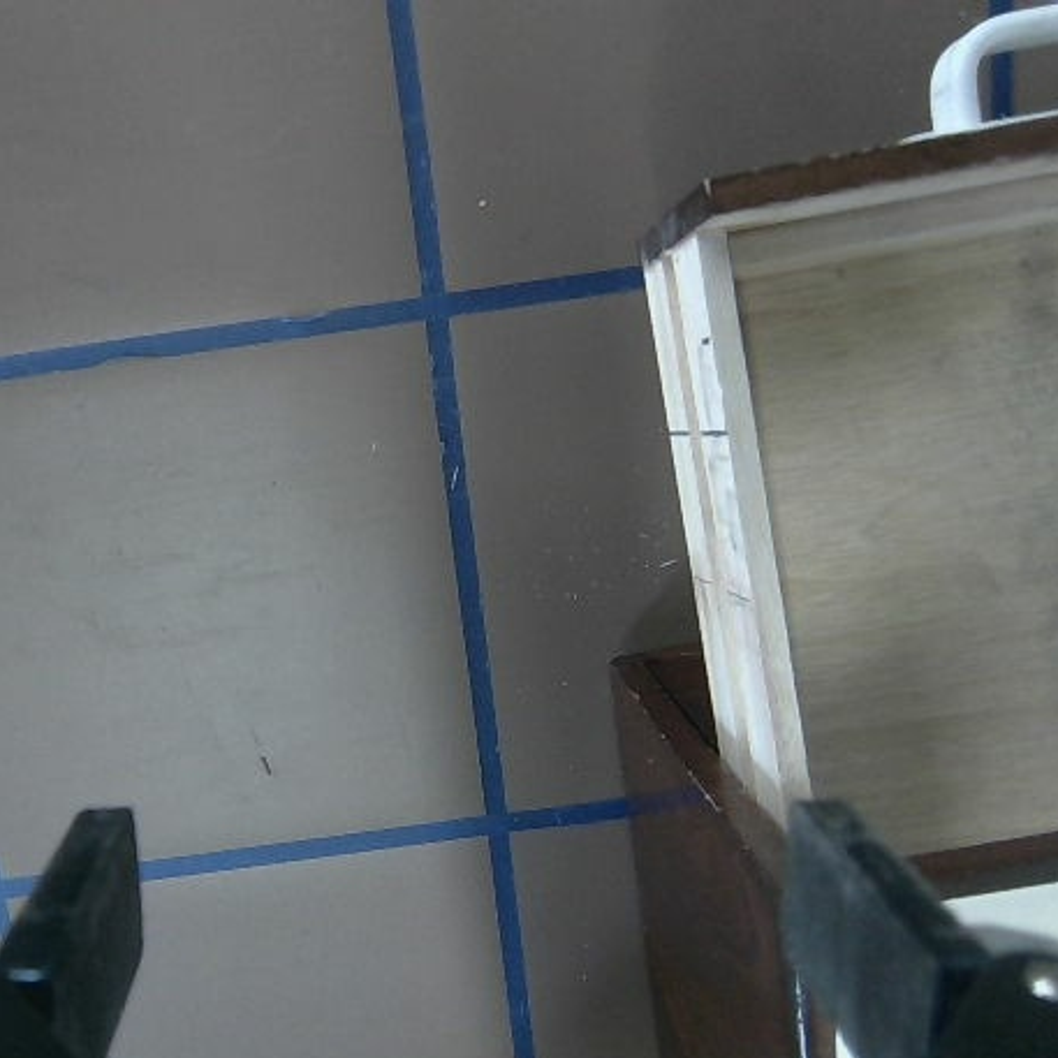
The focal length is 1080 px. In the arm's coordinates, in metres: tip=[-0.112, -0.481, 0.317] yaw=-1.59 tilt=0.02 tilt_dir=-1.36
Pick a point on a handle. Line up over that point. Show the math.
Handle: at (954, 70)
Where the gripper would land: (410, 499)
Gap right in the picture ≈ 0.149 m
Gap up in the picture ≈ 0.140 m
Picture right, in the arm's axes = (cos(yaw), sin(yaw)) = (cos(-1.59), sin(-1.59)) = (-0.019, -1.000)
Picture up, in the arm's axes = (-sin(yaw), cos(yaw)) = (1.000, -0.019)
Move = gap right × picture right + gap up × picture up = 0.149 × (-0.019, -1.000) + 0.140 × (1.000, -0.019) = (0.137, -0.152) m
New position = tip + move = (-0.112, -0.481) + (0.137, -0.152) = (0.025, -0.633) m
Distance to move = √(0.137² + (-0.152)²) = 0.205 m
Already lined up (within 0.02 m)? 0.205 ≥ 0.02, so no
